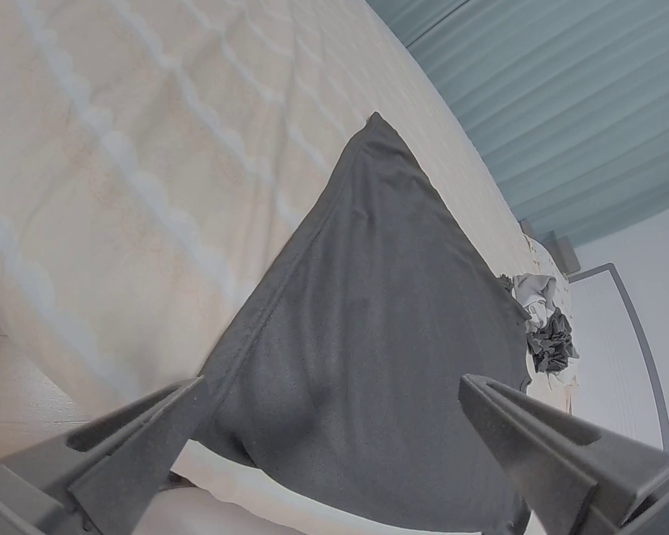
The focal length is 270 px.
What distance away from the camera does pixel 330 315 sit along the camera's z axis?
192 millimetres

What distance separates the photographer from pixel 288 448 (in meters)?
0.142

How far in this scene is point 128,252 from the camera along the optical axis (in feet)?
0.376

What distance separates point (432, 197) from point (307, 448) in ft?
1.208

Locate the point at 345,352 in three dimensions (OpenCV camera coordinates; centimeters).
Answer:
(0.7, 6.0, 19.0)

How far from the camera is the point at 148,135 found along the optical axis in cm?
13.3

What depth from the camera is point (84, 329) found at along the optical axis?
95 mm

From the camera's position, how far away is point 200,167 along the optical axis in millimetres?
156

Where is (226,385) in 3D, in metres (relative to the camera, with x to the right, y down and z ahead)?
(-0.055, 0.061, 0.130)

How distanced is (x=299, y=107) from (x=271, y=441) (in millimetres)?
282

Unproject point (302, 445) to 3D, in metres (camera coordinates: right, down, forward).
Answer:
(-0.018, 0.105, 0.147)

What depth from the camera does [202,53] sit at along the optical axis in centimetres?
18.0

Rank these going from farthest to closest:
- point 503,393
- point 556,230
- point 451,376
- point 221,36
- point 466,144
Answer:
point 556,230, point 466,144, point 451,376, point 221,36, point 503,393

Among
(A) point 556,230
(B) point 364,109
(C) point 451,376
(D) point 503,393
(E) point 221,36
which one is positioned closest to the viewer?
(D) point 503,393

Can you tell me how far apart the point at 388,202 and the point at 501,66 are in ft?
5.087

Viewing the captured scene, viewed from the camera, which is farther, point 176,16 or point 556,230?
point 556,230

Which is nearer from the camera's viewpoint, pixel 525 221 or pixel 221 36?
pixel 221 36

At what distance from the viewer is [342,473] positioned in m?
0.160

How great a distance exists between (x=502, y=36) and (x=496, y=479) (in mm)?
1793

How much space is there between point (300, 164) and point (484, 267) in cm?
40.7

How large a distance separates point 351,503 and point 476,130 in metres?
1.791

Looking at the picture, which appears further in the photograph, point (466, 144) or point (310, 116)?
point (466, 144)

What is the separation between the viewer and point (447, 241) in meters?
0.392
